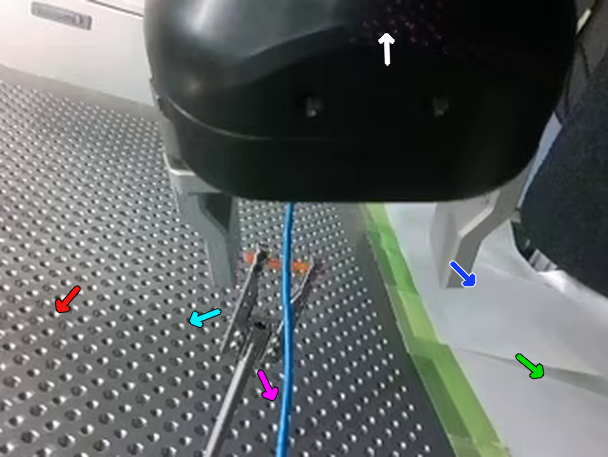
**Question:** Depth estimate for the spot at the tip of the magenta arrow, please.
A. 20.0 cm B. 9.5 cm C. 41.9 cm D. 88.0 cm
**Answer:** C

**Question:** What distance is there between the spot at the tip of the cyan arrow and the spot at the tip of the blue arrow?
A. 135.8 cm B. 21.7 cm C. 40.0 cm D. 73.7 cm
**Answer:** C

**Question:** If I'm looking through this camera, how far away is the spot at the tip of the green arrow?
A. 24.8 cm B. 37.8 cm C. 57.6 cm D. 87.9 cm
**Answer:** C

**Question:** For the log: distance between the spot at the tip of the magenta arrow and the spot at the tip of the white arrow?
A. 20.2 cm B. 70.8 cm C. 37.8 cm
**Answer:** C

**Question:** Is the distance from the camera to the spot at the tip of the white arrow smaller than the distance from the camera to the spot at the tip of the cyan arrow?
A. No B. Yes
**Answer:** B

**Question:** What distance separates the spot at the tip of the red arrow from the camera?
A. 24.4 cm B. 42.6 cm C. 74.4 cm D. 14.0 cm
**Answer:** B

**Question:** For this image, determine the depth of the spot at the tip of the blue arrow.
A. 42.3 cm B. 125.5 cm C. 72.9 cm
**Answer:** C

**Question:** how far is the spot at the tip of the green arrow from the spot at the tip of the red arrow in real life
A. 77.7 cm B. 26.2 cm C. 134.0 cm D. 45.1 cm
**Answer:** D

